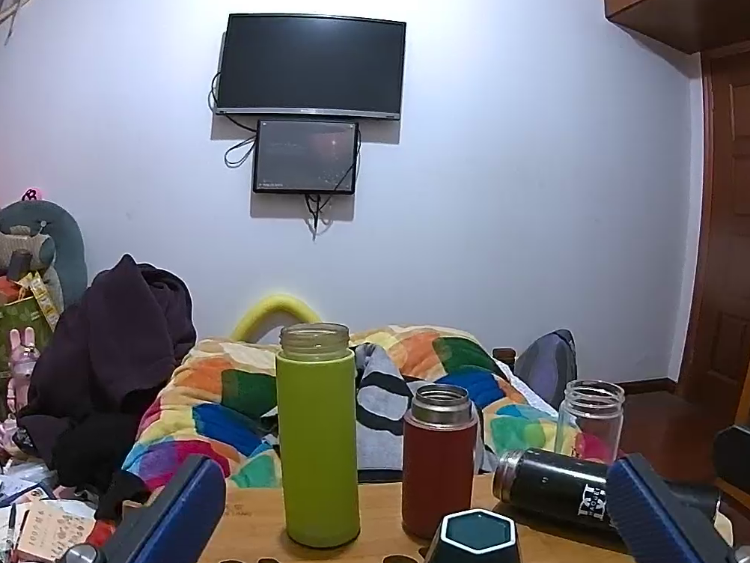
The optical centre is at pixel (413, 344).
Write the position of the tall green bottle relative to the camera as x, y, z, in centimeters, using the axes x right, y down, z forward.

[-7.4, 2.7, 32.1]

